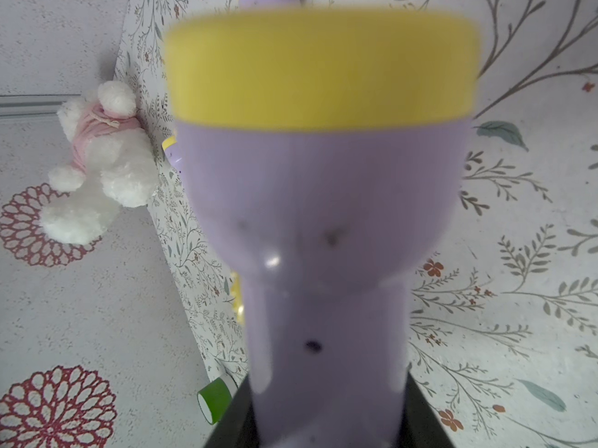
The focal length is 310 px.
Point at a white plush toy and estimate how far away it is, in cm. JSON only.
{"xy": [110, 175], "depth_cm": 44.6}
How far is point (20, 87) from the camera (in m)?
0.613
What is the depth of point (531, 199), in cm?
16.9
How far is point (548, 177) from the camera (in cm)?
16.1
